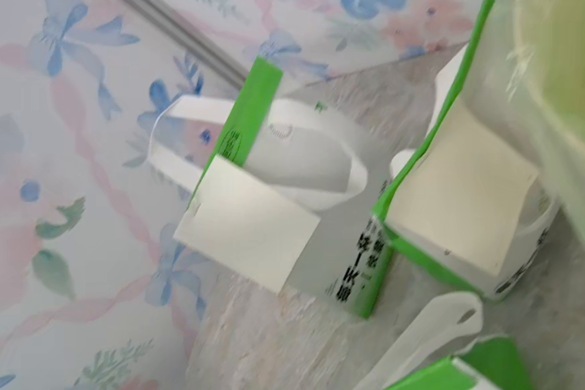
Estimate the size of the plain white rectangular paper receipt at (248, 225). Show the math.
Physical span ≈ 12.4 cm
Opposite edges: (194, 196), (301, 253)
Span in the image = √((301 - 194)² + (253 - 196)²) = 121 px
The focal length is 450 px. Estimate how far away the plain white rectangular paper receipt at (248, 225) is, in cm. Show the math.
Distance from the camera = focal length × physical span / span in the image = 450 × 12.4 / 121 = 46.1 cm
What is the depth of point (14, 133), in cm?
66.7
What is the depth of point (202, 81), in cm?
90.2
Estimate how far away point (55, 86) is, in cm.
70.7
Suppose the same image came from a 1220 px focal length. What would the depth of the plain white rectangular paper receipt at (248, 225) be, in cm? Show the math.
Distance from the camera = focal length × physical span / span in the image = 1220 × 12.4 / 121 = 125.0 cm
